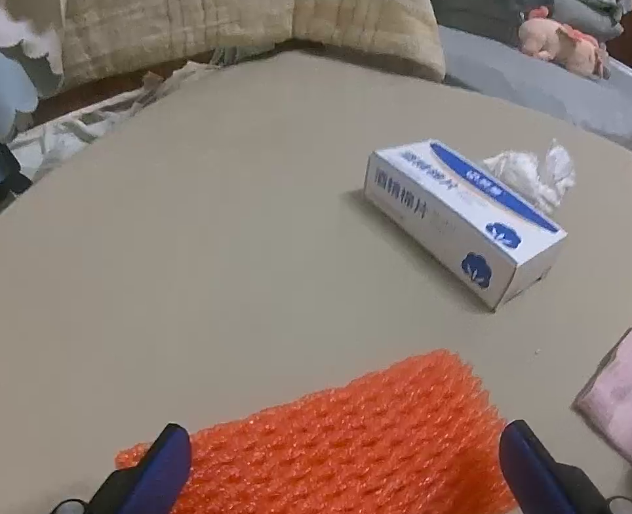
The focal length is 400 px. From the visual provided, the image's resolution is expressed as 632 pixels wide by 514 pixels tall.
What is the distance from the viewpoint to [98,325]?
0.161m

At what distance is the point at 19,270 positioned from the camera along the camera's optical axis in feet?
0.601

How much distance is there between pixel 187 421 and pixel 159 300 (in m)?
0.062

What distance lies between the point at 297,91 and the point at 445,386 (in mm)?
313

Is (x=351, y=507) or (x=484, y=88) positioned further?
(x=484, y=88)

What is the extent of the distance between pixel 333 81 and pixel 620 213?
0.987 feet

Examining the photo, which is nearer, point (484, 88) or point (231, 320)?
point (231, 320)

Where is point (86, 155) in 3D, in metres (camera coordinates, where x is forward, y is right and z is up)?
(0.273, -0.180, 0.085)

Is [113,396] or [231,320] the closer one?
[113,396]

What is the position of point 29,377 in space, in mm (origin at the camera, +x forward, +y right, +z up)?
(138, -127, -47)

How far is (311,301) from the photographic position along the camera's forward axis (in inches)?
6.98

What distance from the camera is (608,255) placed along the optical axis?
223 mm

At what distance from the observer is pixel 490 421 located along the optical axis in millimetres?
124

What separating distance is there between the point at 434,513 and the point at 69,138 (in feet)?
5.667

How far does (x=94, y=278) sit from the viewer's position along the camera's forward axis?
0.595 feet

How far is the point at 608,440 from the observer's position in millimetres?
128

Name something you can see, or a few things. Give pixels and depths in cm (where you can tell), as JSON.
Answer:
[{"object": "orange foam net", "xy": [318, 488]}, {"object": "beige table", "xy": [187, 258], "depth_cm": 19.4}]

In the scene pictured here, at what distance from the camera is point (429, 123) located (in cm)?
33.3
